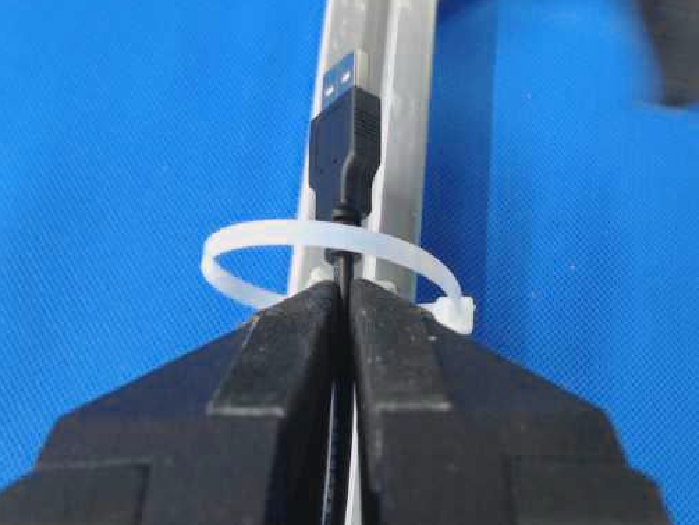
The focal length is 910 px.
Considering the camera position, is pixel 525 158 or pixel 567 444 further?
pixel 525 158

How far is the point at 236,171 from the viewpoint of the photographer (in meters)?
0.246

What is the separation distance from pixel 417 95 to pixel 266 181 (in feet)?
0.154

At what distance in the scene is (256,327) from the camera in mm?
120

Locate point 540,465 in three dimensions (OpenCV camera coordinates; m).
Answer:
(0.016, 0.017, 0.074)

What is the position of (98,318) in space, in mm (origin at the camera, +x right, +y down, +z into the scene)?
(-63, 14, 225)

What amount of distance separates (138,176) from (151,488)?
0.181 metres

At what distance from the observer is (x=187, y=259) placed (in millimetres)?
234

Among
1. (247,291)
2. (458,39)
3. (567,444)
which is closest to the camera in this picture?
(567,444)

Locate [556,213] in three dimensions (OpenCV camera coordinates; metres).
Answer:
(0.057, -0.013, 0.251)

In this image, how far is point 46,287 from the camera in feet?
0.745

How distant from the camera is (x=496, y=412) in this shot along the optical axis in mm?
82

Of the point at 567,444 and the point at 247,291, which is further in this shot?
the point at 247,291

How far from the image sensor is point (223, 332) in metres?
0.227

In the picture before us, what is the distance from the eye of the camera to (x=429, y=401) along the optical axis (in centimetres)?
8.5

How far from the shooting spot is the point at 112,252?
23.3 cm

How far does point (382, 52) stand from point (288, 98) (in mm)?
32

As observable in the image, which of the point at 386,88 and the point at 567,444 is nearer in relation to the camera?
the point at 567,444

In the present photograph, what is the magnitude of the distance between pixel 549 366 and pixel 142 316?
104 mm

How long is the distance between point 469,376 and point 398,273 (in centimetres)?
11.1

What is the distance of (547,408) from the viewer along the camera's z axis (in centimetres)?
8.2

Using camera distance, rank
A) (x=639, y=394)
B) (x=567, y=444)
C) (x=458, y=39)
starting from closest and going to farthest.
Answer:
(x=567, y=444), (x=639, y=394), (x=458, y=39)
